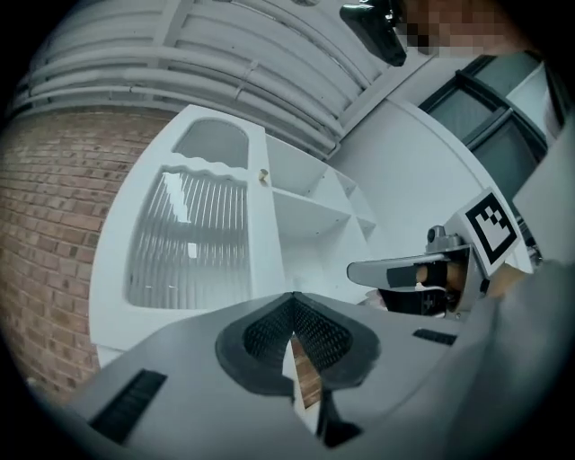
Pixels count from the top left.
What's the camera's distance to the point at x=258, y=286 in centimeters? About 19.8 centimeters from the camera.
Is the camera more than 50 centimeters away from the point at x=377, y=242? (yes/no) Yes.
Work out how far the point at x=292, y=131 is from the camera's viewpoint. In centimeters, please. Somewhere near 105.8 centimeters.
